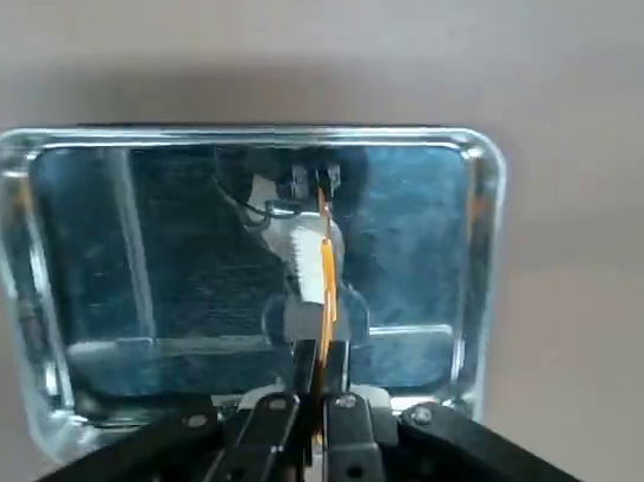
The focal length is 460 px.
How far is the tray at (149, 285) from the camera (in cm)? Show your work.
True size ≈ 27.3 cm
Edge pixels: (7, 295), (491, 283)
Apparent size = √((491 - 7)² + (295 - 283)²) = 484 px
Distance from the camera = focal length · true size / apparent size = 460 · 27.3 / 484 = 25.9 cm
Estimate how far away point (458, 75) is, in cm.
24.8
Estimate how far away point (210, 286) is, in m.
0.271
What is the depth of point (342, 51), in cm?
24.0
